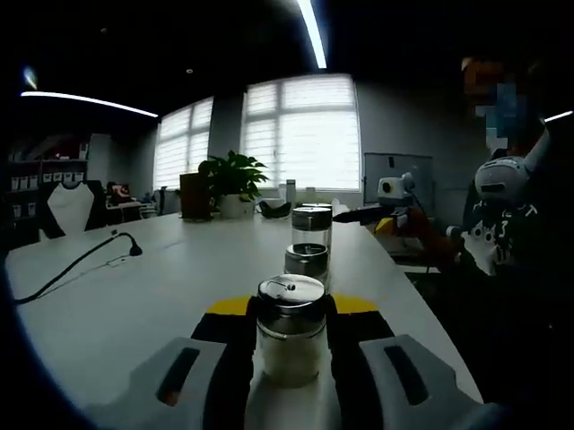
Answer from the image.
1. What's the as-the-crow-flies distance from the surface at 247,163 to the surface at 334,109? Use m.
1.90 meters
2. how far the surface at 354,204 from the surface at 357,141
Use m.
0.83 meters
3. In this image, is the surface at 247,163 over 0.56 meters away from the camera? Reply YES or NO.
YES
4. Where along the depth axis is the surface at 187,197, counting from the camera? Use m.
0.92 meters
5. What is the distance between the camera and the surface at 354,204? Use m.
2.27 meters
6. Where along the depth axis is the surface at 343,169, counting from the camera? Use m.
2.33 meters
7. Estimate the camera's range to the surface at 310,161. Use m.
2.43 meters
